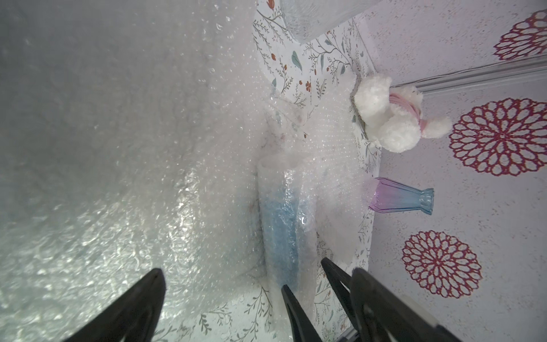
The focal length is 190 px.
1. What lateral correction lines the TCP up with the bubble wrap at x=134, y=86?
Left: 0.098m.
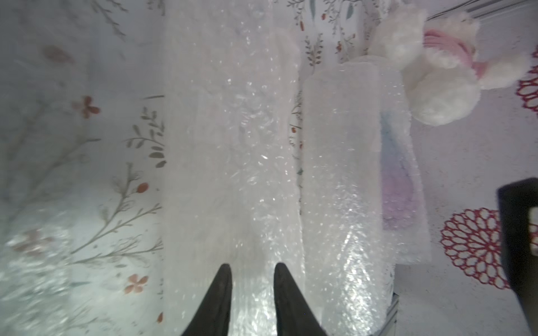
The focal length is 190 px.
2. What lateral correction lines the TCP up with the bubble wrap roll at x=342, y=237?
Right: 0.085m.
